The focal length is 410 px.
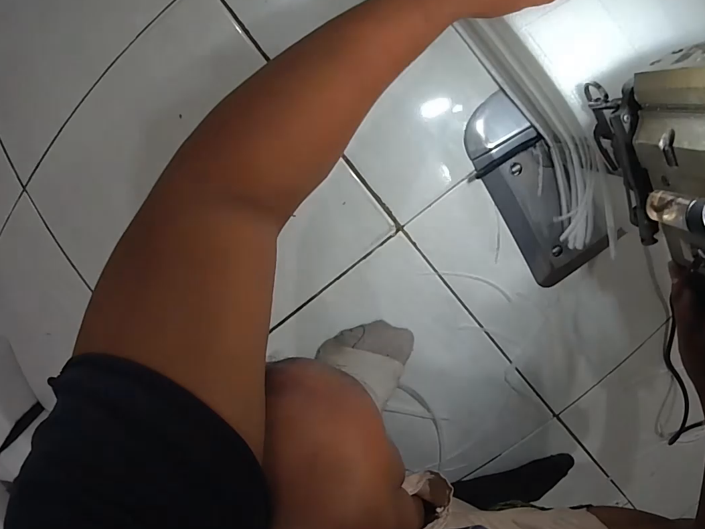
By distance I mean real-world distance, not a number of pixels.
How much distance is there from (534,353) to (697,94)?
0.445 m

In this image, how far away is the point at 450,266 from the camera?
49.6 centimetres

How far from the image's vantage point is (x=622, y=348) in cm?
54.0

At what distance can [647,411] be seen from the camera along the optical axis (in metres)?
0.582

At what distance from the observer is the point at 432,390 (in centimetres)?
55.0

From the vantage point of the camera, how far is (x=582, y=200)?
1.262 feet

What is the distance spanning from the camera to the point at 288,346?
0.536m

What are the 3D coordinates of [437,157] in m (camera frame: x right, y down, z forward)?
(0.097, -0.122, 0.453)

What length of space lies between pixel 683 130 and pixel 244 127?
255mm

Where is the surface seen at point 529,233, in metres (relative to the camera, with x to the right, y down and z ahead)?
(0.220, -0.036, 0.479)

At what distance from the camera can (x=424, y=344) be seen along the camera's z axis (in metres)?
0.529

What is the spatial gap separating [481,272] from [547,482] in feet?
1.449

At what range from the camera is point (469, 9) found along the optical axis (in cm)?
26.1

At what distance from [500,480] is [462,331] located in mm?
323

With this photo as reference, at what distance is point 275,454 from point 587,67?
0.372m

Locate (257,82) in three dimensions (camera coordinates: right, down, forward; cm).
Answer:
(-6.1, -10.7, 22.7)

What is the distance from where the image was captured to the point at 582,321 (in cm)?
51.7
